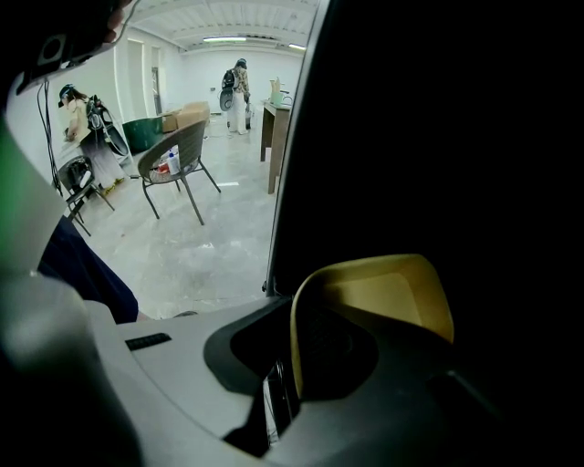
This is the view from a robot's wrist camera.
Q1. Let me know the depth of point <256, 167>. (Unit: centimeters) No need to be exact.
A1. That's 161 centimeters.

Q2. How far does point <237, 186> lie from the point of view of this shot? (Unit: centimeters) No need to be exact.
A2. Looks like 133 centimeters.

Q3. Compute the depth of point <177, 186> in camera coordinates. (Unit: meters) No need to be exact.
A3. 1.14 meters.

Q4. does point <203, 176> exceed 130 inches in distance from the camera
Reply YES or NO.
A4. NO

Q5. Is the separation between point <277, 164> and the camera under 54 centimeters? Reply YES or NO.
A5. NO

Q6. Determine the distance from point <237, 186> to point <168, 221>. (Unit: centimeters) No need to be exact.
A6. Approximately 73 centimeters.

